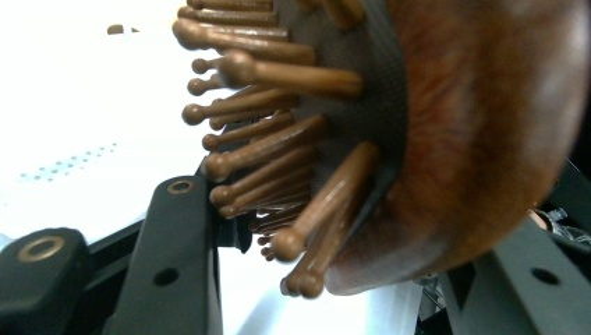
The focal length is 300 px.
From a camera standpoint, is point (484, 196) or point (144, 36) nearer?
point (484, 196)

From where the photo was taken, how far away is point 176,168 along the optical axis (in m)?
0.30

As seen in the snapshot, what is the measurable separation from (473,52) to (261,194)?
2.29 inches

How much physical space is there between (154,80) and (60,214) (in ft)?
0.62

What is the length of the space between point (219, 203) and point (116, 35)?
38.6 cm

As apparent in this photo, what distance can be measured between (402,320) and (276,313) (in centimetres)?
16.9

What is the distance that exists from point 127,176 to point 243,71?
253 millimetres

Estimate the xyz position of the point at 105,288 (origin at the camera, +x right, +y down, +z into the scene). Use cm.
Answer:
(-4.3, 2.7, 6.8)

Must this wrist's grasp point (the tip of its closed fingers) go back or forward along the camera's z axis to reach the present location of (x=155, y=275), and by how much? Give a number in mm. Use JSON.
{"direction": "back", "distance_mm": 50}

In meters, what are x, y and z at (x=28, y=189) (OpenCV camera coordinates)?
(-0.195, 0.016, 0.219)

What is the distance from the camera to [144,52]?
372 millimetres

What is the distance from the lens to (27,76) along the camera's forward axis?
27.2 centimetres

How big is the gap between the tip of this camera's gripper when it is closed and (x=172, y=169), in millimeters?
227

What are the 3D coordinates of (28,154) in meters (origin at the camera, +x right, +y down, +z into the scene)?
(-0.208, -0.011, 0.233)

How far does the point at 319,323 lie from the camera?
0.955 ft

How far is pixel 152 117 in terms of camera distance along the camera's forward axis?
32.0 centimetres

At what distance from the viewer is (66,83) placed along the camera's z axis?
0.29m

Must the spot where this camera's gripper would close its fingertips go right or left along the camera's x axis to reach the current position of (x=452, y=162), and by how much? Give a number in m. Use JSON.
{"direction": "right", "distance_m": 0.019}

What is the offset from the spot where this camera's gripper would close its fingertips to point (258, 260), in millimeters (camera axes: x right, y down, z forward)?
(-41, 94, 185)

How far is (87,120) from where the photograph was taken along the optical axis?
0.28m

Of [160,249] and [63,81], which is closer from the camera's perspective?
[160,249]

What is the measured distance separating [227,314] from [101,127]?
8.06 inches

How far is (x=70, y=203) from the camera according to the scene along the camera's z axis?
0.23 meters

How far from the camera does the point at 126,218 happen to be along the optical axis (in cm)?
24.2

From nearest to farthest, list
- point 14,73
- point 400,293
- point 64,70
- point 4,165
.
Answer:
1. point 4,165
2. point 14,73
3. point 64,70
4. point 400,293

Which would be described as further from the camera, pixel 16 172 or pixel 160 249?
pixel 16 172

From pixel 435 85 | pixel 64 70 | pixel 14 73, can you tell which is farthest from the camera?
pixel 64 70
